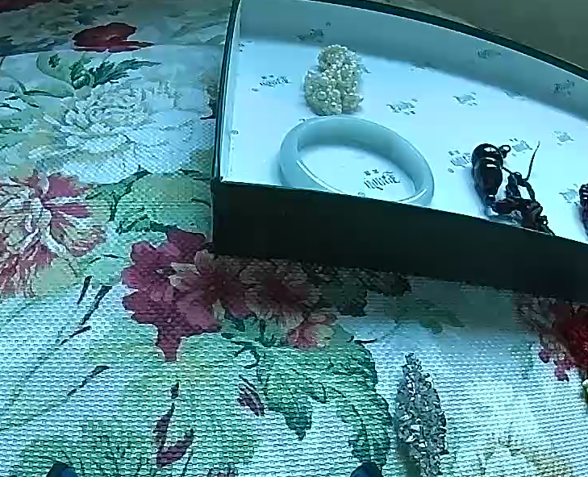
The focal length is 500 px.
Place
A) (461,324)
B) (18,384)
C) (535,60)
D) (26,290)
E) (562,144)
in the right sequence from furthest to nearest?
(535,60) → (562,144) → (461,324) → (26,290) → (18,384)

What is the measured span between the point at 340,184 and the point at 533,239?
85mm

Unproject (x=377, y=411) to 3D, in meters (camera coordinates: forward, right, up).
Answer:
(0.148, 0.027, -0.053)

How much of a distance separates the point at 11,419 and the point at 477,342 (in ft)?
0.531

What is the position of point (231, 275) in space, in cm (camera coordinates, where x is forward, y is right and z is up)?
(17.4, -2.2, -1.3)

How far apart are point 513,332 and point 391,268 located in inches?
2.18

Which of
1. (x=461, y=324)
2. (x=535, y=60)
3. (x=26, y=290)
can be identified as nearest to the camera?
(x=26, y=290)

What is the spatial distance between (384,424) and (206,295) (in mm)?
73

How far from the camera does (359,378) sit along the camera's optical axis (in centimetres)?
15.4

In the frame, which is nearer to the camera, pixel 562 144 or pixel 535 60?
pixel 562 144

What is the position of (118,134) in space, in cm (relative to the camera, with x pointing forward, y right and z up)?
(22.2, -8.0, 5.2)

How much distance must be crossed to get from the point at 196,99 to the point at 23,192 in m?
0.103

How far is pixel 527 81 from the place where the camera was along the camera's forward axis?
0.338m

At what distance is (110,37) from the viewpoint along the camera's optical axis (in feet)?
1.096

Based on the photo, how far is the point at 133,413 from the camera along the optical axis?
133mm

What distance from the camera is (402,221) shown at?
0.541 feet

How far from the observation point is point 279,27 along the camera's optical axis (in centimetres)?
31.3

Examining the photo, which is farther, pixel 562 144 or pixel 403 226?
pixel 562 144

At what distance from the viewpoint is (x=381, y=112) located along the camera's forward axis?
26.7cm

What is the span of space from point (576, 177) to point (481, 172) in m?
0.095

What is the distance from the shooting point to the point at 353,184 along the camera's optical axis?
218mm

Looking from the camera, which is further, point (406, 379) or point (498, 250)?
point (498, 250)

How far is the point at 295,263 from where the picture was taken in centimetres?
18.3
